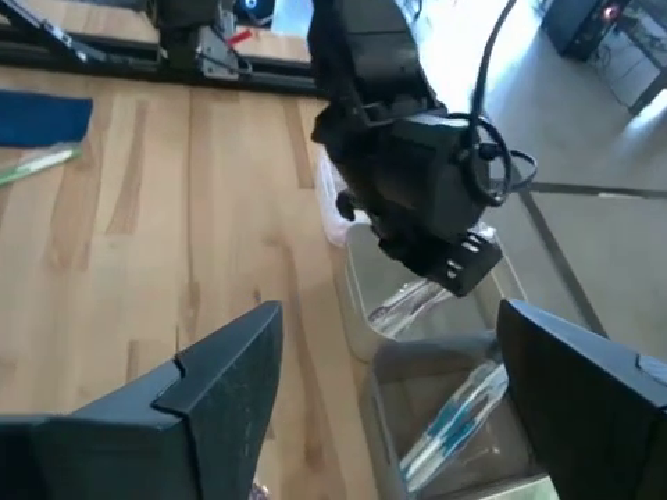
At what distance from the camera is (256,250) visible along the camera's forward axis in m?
0.544

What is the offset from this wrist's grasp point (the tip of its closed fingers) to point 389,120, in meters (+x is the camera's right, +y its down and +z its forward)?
(0.024, -0.109, 0.209)

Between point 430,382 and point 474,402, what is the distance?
51mm

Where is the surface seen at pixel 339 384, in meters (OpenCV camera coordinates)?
(0.007, 0.139, 0.471)

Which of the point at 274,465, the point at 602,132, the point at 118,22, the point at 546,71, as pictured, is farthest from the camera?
the point at 546,71

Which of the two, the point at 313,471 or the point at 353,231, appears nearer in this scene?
the point at 313,471

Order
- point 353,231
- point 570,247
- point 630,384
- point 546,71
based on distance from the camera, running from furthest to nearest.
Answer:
point 546,71, point 570,247, point 353,231, point 630,384

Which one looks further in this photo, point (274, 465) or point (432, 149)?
point (274, 465)

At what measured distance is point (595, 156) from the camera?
8.106 ft

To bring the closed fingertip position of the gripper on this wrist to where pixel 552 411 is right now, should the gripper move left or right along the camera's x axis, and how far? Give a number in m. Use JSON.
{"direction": "right", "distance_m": 0.024}

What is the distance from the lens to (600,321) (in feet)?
5.723

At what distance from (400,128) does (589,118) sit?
2965 mm

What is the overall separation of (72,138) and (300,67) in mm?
370

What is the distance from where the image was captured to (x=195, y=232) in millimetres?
541

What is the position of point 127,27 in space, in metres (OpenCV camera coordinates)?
(-0.325, -0.353, 0.723)

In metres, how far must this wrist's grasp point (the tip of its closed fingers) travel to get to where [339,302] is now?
0.420

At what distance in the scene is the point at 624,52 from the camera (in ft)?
9.876

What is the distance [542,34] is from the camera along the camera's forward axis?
10.842 feet

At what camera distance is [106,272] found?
0.485 metres

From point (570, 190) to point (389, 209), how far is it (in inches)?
86.69

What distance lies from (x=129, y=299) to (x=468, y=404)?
1.202 feet

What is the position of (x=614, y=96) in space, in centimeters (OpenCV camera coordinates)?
(194.9, -106.3, 298.4)

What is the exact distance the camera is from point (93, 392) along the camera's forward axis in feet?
1.363

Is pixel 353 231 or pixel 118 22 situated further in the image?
pixel 118 22

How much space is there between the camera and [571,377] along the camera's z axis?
0.076 m

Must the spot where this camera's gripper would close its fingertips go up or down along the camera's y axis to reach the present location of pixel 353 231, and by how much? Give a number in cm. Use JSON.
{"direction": "up", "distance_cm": 3.8}

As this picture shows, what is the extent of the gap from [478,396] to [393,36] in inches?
14.11
